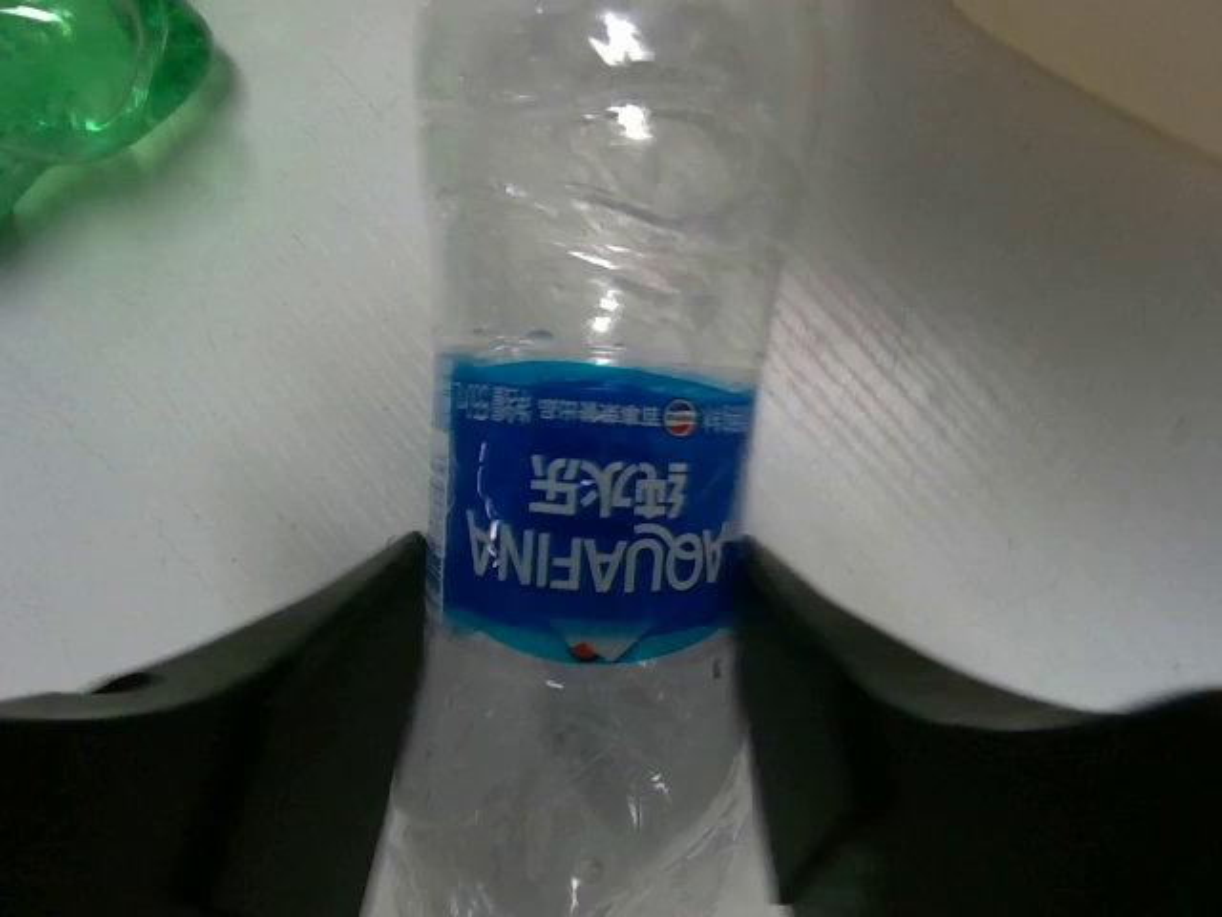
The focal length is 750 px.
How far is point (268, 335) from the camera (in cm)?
17.0
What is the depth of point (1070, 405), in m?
0.15
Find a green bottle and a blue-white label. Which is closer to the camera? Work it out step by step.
Green bottle: pixel (96, 71), depth ≈ 15.3 cm
Blue-white label: pixel (587, 549), depth ≈ 12.3 cm
Compare the depths: 12.3 < 15.3
Closer to the camera: blue-white label
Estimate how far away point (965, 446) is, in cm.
15.8
